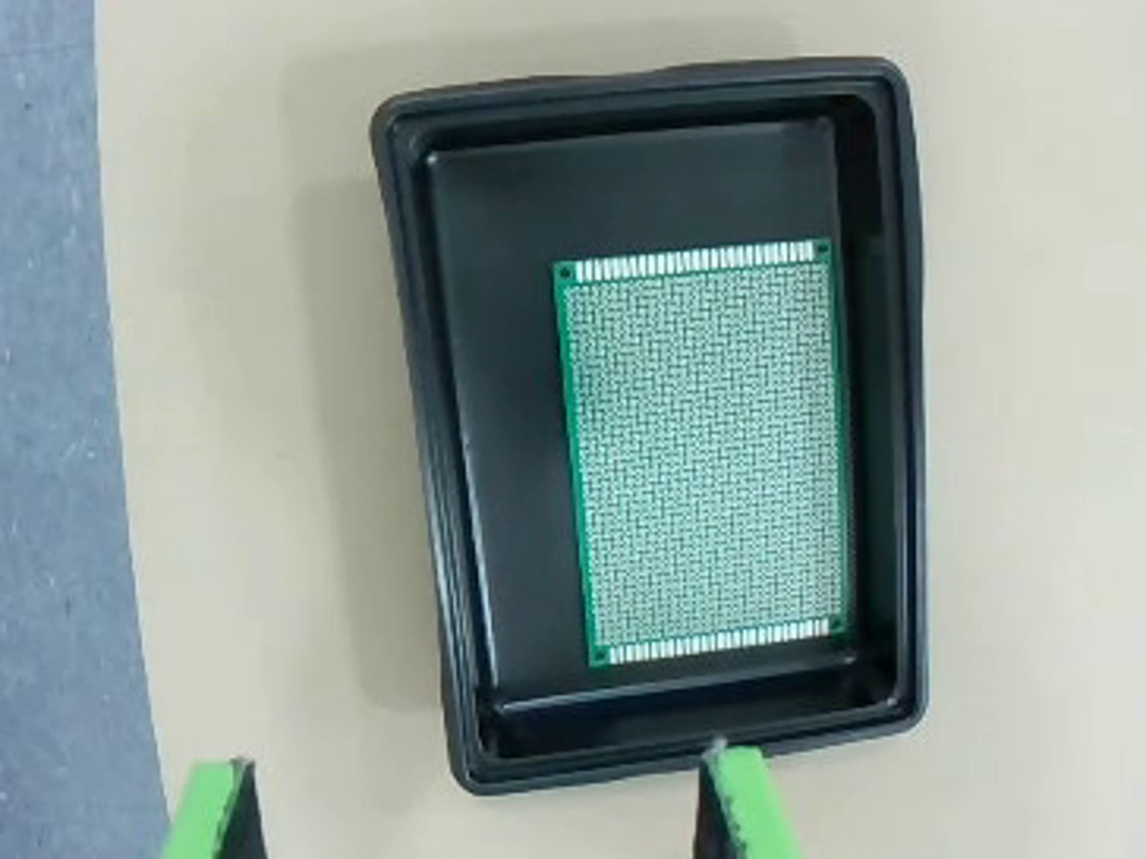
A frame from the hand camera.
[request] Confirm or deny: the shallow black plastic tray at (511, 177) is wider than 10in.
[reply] Nope
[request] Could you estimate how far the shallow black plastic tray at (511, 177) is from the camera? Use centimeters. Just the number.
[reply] 29.8
